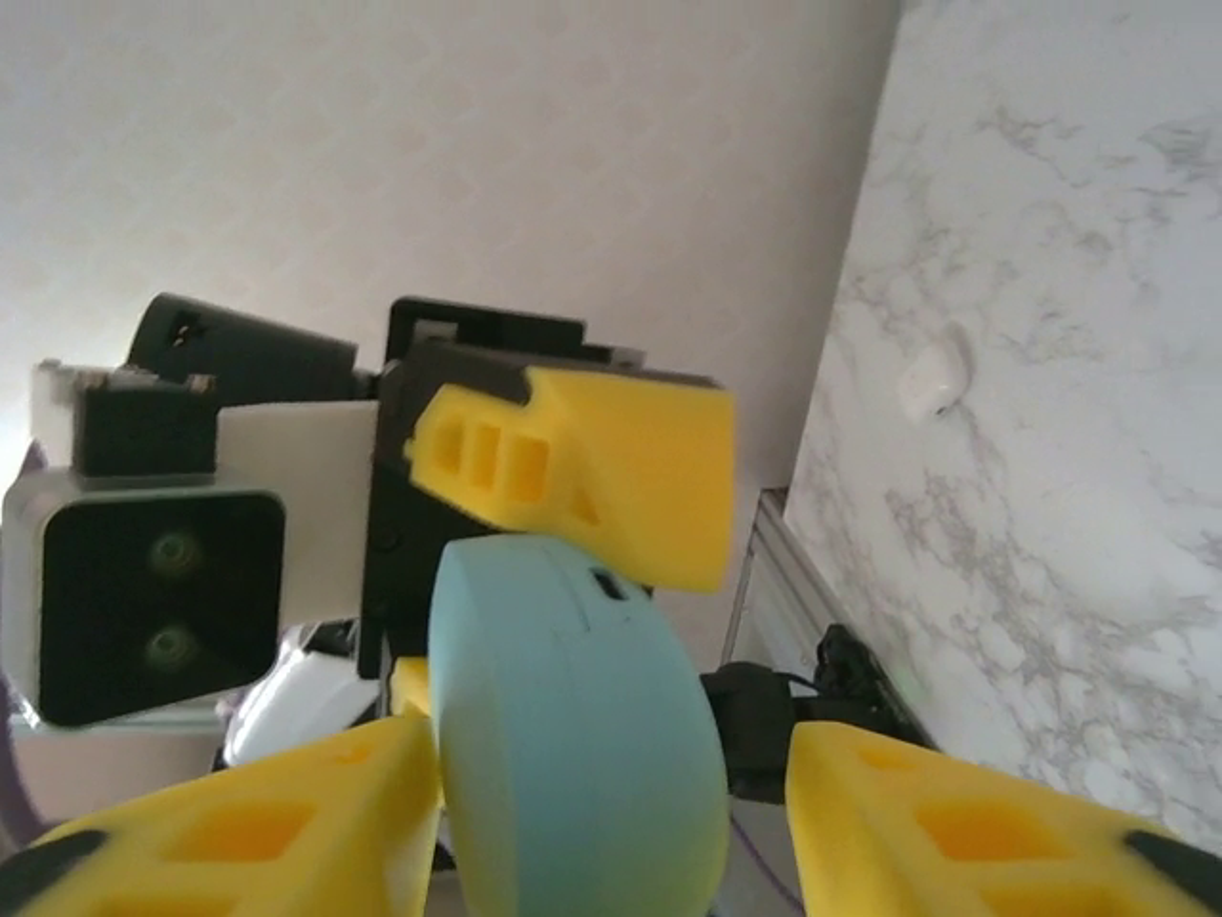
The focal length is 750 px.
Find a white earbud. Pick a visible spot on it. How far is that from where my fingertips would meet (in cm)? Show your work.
Where the fingertips would meet: at (622, 742), depth ≈ 9.4 cm
White earbud: at (930, 388), depth ≈ 49.0 cm
Ahead = object depth - fingertip depth = 49.0 - 9.4 = 39.6 cm
Right of the fingertips ≈ 20.7 cm
Down from the fingertips ≈ -8.1 cm
Distance = √(ahead² + right² + down²) = √(39.6² + 20.7² + (-8.1)²) = 45.4 cm
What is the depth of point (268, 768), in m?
0.075
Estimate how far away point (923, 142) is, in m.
0.539
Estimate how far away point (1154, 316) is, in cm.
34.6
